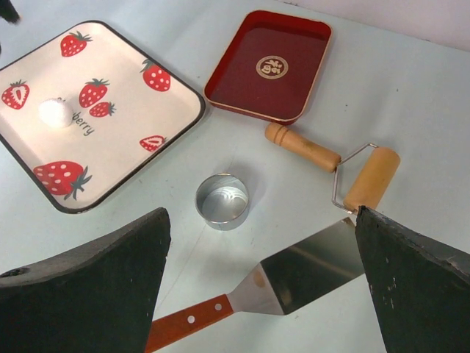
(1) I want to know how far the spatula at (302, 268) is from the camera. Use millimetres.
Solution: Approximately 393 millimetres.
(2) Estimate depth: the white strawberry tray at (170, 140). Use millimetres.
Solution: Approximately 485 millimetres.
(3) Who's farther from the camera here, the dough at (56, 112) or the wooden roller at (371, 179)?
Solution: The dough.
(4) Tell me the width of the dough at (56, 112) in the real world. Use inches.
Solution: Approximately 2.0 inches.
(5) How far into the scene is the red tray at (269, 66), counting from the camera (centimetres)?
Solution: Approximately 55.0 centimetres.
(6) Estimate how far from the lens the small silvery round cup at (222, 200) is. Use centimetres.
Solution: Approximately 43.8 centimetres.
